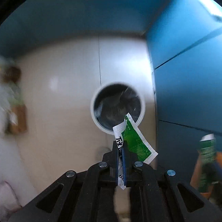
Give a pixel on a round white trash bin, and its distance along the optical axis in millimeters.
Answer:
(118, 106), 598 millimeters

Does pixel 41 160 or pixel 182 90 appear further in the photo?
pixel 41 160

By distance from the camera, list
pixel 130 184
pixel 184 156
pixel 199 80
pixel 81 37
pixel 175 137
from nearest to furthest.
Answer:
pixel 130 184
pixel 199 80
pixel 184 156
pixel 175 137
pixel 81 37

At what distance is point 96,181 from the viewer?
0.058 metres

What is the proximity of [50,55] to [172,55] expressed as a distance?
86.5cm

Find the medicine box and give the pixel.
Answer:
(207, 150)

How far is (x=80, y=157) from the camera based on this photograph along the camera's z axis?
71.6 centimetres

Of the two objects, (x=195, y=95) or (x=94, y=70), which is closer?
(x=195, y=95)

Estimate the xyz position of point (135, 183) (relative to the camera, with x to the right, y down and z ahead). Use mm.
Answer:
(17, 53, 62)

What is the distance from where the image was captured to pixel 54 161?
69.6cm

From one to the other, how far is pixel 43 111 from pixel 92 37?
0.694 metres

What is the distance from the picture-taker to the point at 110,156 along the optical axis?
0.308 ft

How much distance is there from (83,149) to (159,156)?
0.563 m

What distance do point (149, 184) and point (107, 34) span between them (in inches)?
35.40

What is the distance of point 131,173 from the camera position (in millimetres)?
69

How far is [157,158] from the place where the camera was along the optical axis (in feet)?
2.225

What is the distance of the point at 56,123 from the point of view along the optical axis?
2.276 feet

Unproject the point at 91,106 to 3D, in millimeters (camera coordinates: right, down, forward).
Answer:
(-86, -21, 466)

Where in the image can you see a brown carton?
(15, 117)

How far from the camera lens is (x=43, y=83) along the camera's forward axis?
0.676 meters
